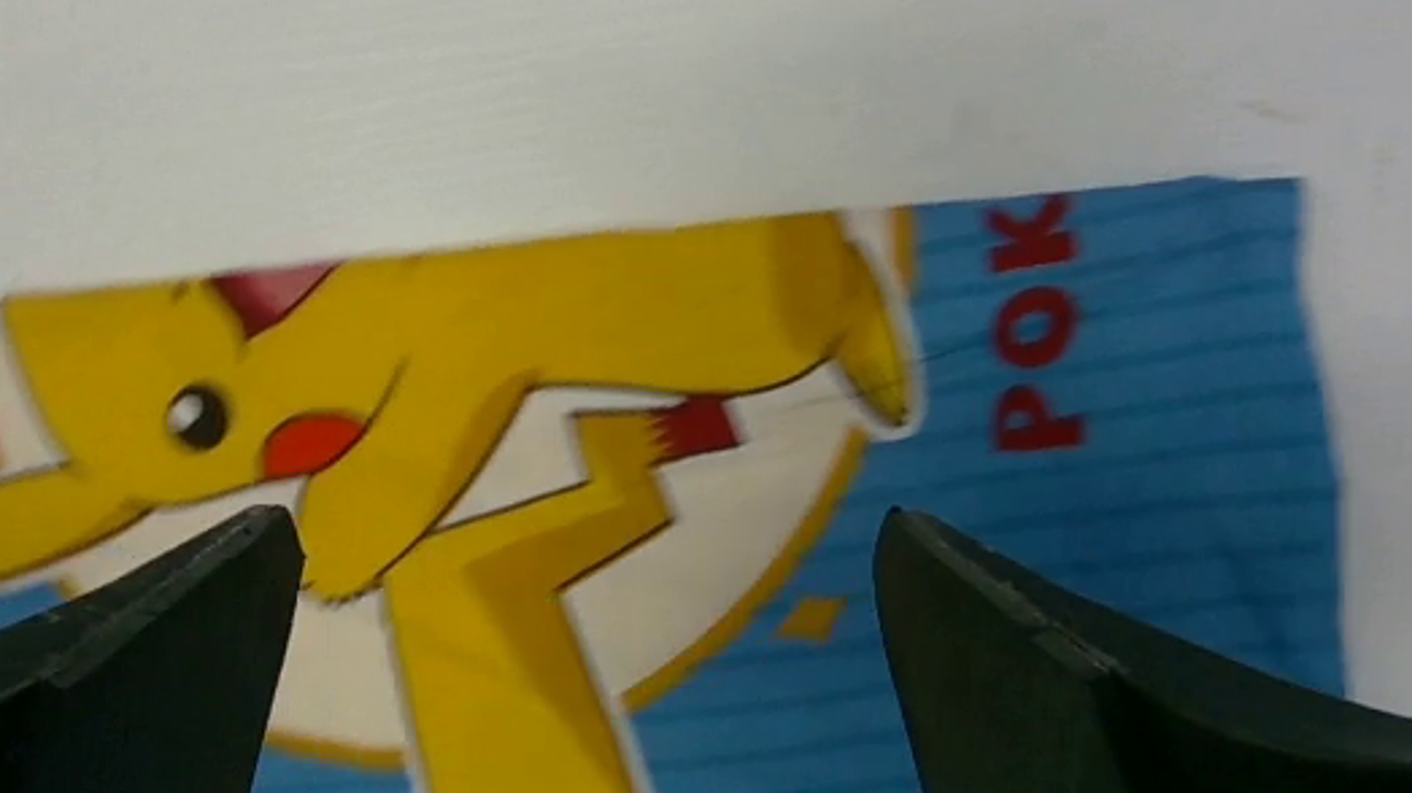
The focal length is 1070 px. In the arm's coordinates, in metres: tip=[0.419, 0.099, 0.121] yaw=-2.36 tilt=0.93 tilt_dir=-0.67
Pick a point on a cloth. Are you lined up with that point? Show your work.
Cloth: at (584, 775)
Where the gripper would land if lowered straight down: (660, 494)
Gap right in the picture ≈ -0.020 m
Gap up in the picture ≈ -0.069 m
Picture right, in the arm's axes = (cos(yaw), sin(yaw)) = (cos(-2.36), sin(-2.36)) = (-0.710, -0.704)
Picture up, in the arm's axes = (-sin(yaw), cos(yaw)) = (0.704, -0.710)
Move = gap right * picture right + gap up * picture up = -0.020 * (-0.710, -0.704) + (-0.069) * (0.704, -0.710) = (-0.034, 0.063) m
New position = tip + move = (0.419, 0.099) + (-0.034, 0.063) = (0.385, 0.162) m
Length of the move = sqrt((-0.034)^2 + 0.063^2) = 0.072 m
Lined up (within 0.02 m)? 0.072 >= 0.02, so no
